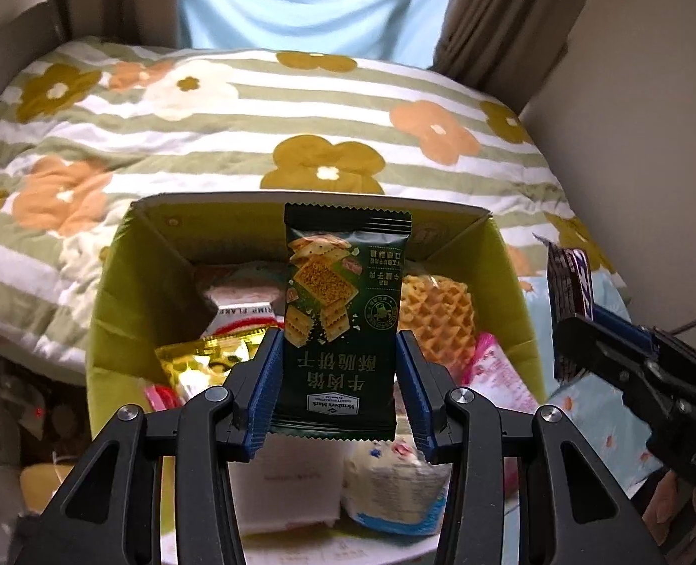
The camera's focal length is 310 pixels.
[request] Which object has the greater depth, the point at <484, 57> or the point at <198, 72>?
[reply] the point at <484, 57>
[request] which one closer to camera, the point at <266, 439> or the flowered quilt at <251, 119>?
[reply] the point at <266, 439>
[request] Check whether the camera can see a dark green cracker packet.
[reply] yes
